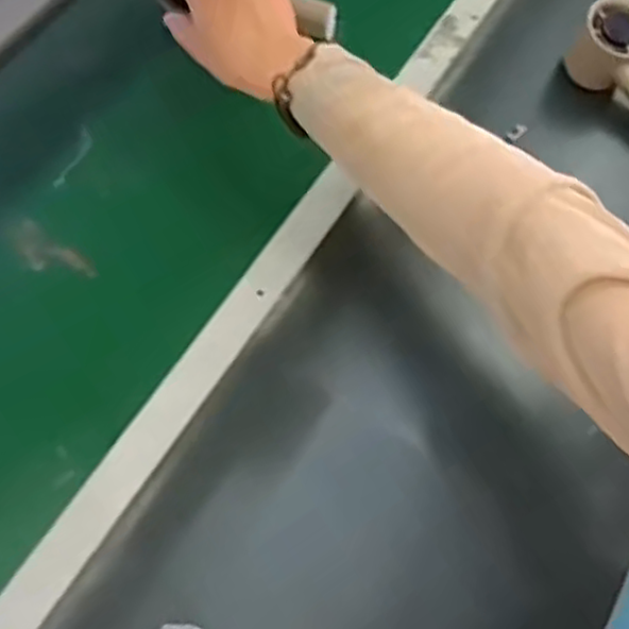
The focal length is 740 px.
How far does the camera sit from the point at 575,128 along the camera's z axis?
62.1 centimetres

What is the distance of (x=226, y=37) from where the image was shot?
0.532m

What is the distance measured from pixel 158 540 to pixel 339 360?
171 mm

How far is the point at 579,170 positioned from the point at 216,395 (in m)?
0.351

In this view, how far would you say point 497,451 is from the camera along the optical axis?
20.84 inches

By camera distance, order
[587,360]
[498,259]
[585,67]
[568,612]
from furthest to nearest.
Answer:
[585,67], [568,612], [498,259], [587,360]

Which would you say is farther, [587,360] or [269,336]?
[269,336]

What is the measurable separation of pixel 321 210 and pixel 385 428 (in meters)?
0.177

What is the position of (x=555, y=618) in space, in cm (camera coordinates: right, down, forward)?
(16.7, 20.9, 49.5)

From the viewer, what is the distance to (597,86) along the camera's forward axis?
0.615 m

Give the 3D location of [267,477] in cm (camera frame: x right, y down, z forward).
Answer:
(-3.0, 11.3, 51.7)

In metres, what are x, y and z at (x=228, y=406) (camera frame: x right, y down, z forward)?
(-0.057, 0.064, 0.522)

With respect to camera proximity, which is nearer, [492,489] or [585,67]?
[492,489]

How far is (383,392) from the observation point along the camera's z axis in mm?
541

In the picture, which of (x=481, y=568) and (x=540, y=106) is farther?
(x=540, y=106)

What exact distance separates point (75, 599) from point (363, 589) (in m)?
0.183

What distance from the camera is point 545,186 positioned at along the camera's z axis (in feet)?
1.238

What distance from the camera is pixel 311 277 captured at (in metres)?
0.563

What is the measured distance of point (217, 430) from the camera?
0.514m

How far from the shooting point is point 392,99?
44.2cm

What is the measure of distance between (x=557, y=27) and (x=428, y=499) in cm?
44.8

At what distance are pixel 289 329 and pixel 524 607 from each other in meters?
0.256

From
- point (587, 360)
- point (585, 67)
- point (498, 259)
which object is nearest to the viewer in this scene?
point (587, 360)
